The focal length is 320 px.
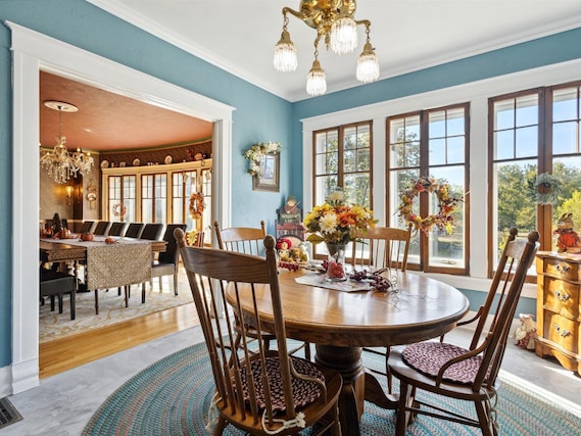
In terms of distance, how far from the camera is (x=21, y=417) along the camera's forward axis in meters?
1.89

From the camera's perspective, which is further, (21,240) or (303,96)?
(303,96)

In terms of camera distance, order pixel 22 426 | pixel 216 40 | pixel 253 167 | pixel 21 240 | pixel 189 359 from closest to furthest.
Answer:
1. pixel 22 426
2. pixel 21 240
3. pixel 189 359
4. pixel 216 40
5. pixel 253 167

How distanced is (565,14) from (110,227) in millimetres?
6870

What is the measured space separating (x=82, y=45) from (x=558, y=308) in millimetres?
4155

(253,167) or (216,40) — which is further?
(253,167)

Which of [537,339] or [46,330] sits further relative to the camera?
[46,330]

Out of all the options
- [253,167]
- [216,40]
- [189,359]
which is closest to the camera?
[189,359]

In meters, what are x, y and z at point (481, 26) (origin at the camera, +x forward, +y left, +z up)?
(2.81, -1.73, 1.74)

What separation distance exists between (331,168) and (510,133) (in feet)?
6.70

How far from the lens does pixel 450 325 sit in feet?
4.05

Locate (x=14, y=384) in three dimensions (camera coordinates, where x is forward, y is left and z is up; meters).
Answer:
(2.12, 1.79, -1.08)

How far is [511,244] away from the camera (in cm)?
154

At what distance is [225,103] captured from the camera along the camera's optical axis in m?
3.62

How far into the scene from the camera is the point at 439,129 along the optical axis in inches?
137

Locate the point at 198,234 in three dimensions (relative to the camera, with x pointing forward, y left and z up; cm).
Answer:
(689, 197, -35)

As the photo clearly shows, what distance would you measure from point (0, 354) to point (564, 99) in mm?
4845

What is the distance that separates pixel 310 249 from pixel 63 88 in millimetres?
3809

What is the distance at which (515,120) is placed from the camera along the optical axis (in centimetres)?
304

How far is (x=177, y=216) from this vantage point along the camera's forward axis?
25.1 feet

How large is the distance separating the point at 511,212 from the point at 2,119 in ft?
13.7

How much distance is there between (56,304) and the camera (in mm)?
4122

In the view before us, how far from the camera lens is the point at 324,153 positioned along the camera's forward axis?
14.4 feet
